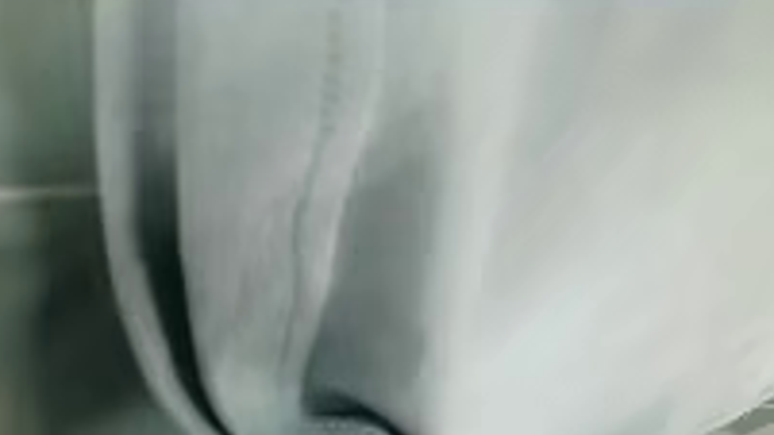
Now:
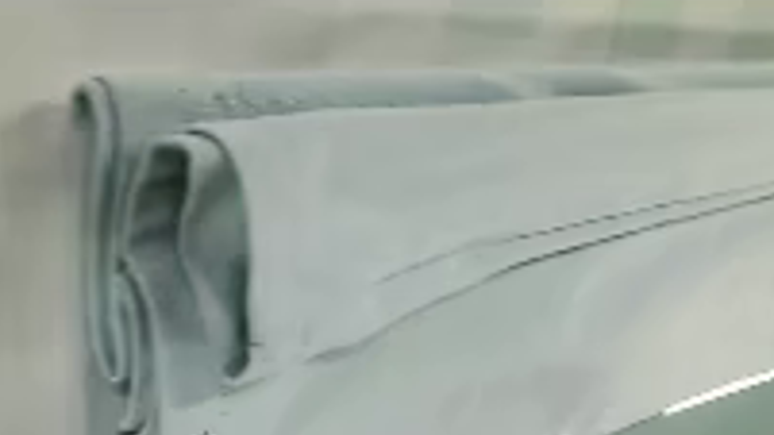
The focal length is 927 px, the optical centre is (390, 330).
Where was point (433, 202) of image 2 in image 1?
out of view
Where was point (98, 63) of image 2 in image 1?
out of view
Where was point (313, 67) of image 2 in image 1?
out of view
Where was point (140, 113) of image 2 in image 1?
out of view
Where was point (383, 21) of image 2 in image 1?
out of view
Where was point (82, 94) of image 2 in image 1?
out of view
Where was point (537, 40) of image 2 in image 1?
out of view
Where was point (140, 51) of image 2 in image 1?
out of view
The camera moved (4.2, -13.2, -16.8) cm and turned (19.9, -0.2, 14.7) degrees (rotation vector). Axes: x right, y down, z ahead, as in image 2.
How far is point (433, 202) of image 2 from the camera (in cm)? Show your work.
Match in image 1: out of view, so can't triangulate
Depth ~ 26.9 cm
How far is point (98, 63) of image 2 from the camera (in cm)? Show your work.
Match in image 1: out of view, so can't triangulate
Depth ~ 19.2 cm
